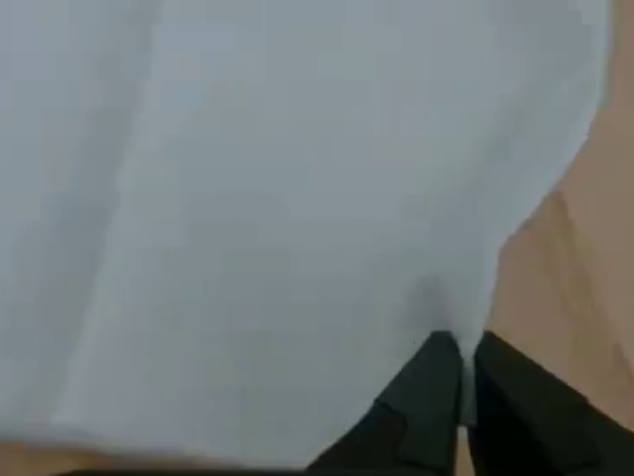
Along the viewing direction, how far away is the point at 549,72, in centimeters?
Approx. 15.0 centimeters.
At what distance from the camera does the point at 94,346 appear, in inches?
Approx. 5.1 inches.
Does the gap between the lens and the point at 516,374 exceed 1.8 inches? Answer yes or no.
Yes.
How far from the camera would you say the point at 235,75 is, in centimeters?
Approx. 13.8 centimeters.
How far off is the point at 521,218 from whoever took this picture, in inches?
Approx. 5.7 inches.
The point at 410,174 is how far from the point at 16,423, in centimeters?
Approx. 10.2 centimeters.
